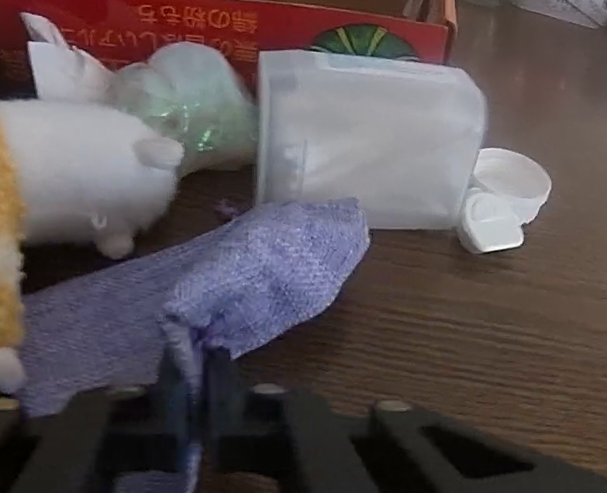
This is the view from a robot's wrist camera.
Operator: Quick one: depth of the surface at 321,410? Answer in a sentence.
Robot: The z-distance from the camera to the surface at 321,410 is 9.2cm.
Operator: Quick one: depth of the surface at 524,235? Answer in a sentence.
Robot: The z-distance from the camera to the surface at 524,235 is 24.6cm.
Operator: Quick one: depth of the surface at 413,434? Answer in a sentence.
Robot: The z-distance from the camera to the surface at 413,434 is 8.2cm.
Operator: Quick one: depth of the surface at 301,336? Answer in a sentence.
Robot: The z-distance from the camera to the surface at 301,336 is 19.2cm.
